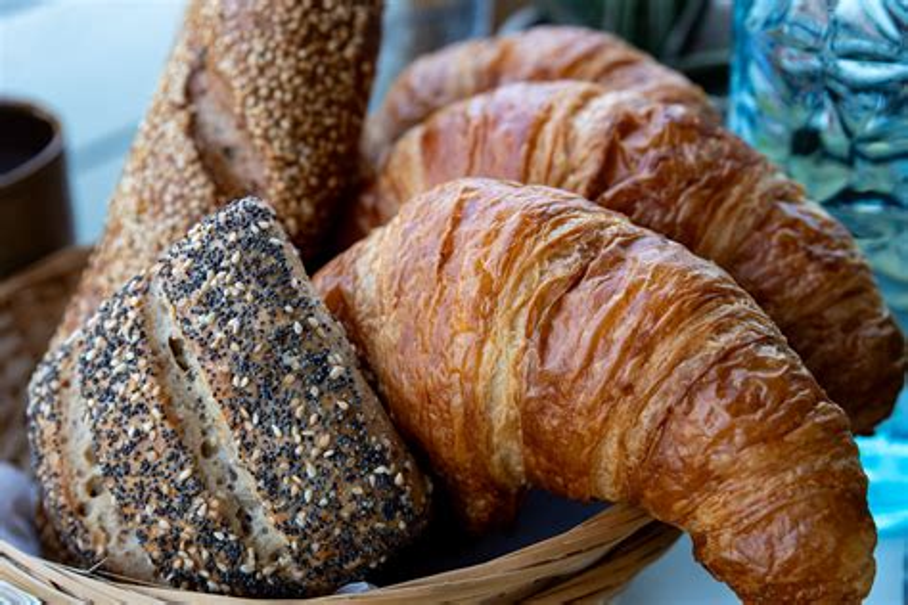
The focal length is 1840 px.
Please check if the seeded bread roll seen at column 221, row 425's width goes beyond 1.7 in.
yes
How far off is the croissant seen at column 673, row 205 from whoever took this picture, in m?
roughly 0.484 m
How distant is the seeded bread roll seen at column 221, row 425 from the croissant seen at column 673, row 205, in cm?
roughly 13.2 cm
